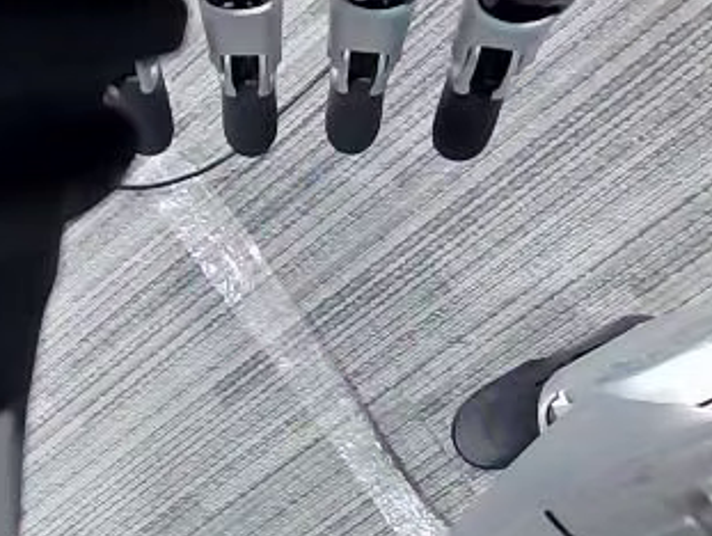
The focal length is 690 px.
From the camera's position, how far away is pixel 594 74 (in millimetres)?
603

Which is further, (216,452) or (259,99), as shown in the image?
(216,452)

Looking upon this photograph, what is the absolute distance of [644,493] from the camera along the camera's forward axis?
5.57 inches

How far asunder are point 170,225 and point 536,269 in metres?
0.33

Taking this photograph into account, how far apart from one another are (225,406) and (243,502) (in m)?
0.09

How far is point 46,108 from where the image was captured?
0.05 m

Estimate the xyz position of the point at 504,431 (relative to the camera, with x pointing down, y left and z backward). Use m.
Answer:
(0.126, -0.111, -0.555)

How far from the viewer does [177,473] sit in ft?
2.08

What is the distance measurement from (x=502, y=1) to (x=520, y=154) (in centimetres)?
49.1

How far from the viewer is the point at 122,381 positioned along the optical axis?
25.70 inches

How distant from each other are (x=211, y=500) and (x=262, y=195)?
0.29 metres

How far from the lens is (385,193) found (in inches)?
24.59

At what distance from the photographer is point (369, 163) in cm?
63.1

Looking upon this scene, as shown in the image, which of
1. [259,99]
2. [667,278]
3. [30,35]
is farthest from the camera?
[667,278]

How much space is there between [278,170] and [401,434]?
0.857 feet

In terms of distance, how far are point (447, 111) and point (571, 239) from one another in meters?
0.45

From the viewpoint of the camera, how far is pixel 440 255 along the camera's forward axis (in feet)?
2.01

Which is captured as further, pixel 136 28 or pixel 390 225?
pixel 390 225

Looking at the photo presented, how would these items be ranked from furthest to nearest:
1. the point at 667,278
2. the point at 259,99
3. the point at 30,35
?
1. the point at 667,278
2. the point at 259,99
3. the point at 30,35

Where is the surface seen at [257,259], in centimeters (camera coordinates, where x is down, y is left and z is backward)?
(-0.8, 9.2, -64.1)

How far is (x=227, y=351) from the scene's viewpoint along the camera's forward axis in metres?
0.64

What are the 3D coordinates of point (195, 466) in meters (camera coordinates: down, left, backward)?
(0.186, 0.150, -0.632)
